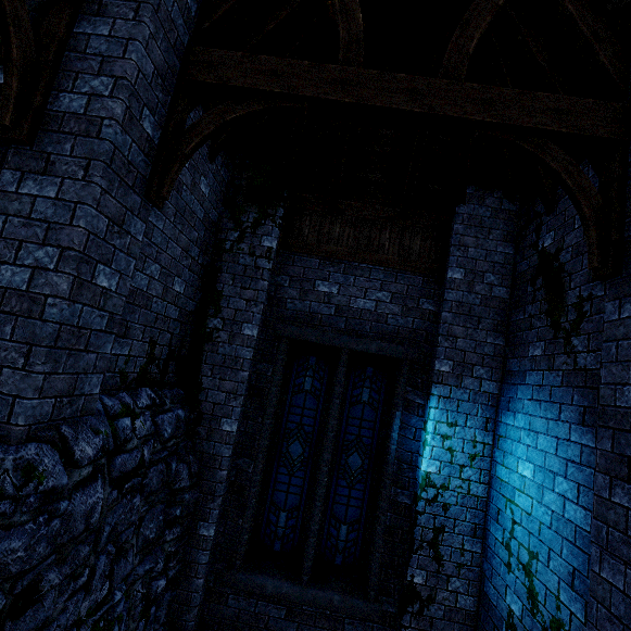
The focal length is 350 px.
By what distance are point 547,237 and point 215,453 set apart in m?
5.74

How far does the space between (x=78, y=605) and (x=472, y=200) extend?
6.91 meters

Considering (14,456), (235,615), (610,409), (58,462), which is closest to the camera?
(14,456)

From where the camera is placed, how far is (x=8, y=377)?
2.50m

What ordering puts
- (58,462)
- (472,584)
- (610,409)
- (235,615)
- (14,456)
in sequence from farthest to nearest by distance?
(235,615), (472,584), (610,409), (58,462), (14,456)

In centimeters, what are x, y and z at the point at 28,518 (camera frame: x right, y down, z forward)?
(-194, 138, 235)

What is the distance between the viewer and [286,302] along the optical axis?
5878 millimetres

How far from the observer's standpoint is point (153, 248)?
13.8 ft

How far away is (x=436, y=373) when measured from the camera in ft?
17.5

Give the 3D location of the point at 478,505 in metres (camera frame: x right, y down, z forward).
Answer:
(2.34, 2.74, 4.95)

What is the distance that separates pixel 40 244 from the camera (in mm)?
2661

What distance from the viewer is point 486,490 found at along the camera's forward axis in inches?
196

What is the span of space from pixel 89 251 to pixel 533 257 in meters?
5.56

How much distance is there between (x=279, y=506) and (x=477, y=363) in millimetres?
3908

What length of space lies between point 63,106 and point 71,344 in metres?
1.94

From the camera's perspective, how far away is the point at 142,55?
9.87 ft

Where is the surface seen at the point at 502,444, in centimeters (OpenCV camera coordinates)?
(274, 190, 505)

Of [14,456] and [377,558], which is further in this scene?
[377,558]

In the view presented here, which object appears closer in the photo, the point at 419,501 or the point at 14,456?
the point at 14,456

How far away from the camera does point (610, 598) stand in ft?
8.40

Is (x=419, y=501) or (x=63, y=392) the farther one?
(x=419, y=501)

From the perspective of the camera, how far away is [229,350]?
5.49 metres

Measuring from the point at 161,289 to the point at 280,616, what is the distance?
16.5ft
